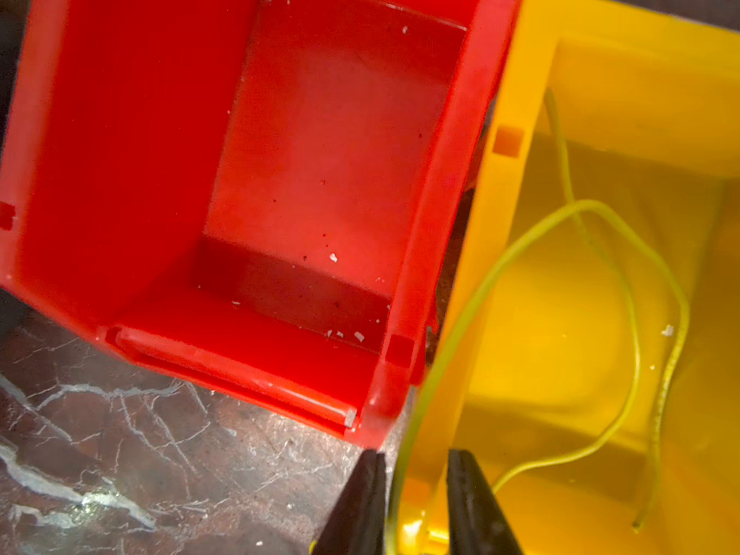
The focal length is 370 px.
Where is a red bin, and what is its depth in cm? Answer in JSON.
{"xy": [258, 75], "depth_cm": 16.8}
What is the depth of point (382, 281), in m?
0.17
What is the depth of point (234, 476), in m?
0.19
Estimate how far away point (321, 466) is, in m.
0.18
